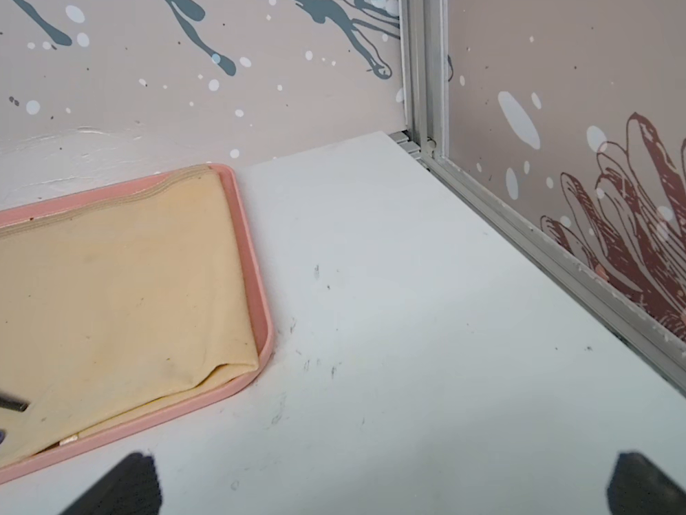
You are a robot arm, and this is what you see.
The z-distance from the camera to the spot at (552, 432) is 23.0 cm.
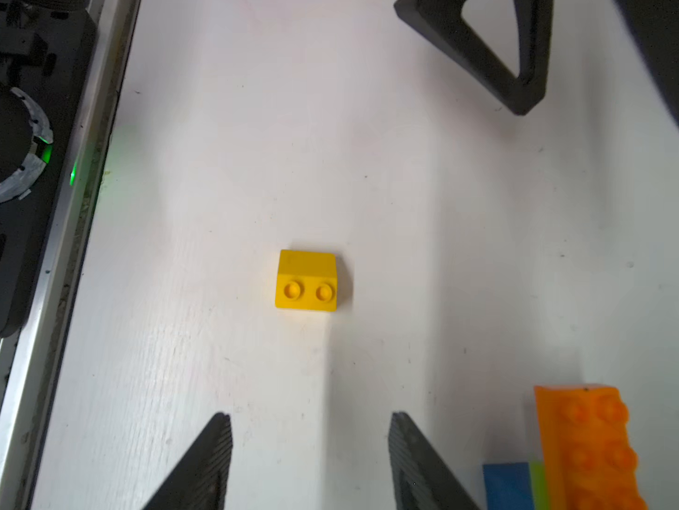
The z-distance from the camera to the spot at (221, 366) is 17.2 cm.
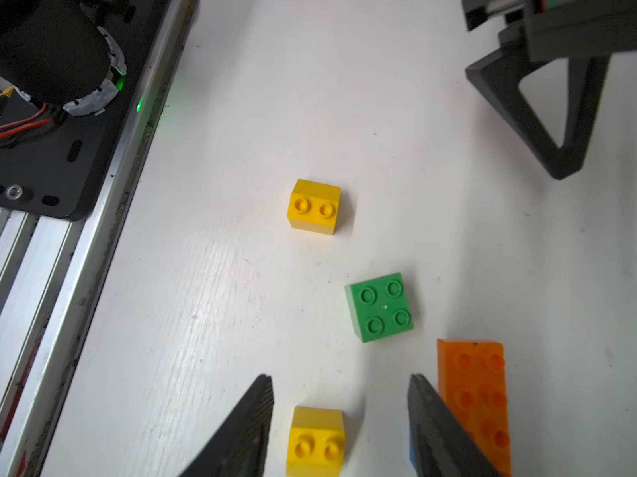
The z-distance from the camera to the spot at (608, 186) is 20.6 cm.
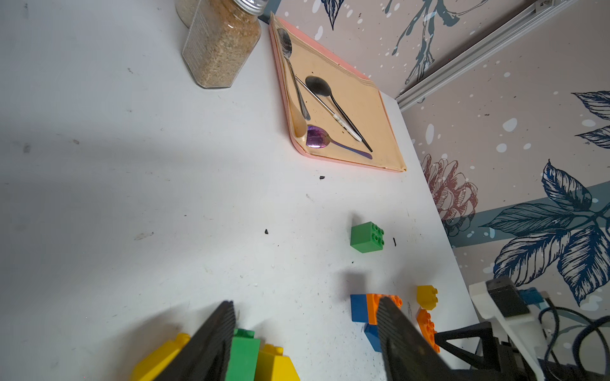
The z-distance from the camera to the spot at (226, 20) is 19.8 cm.
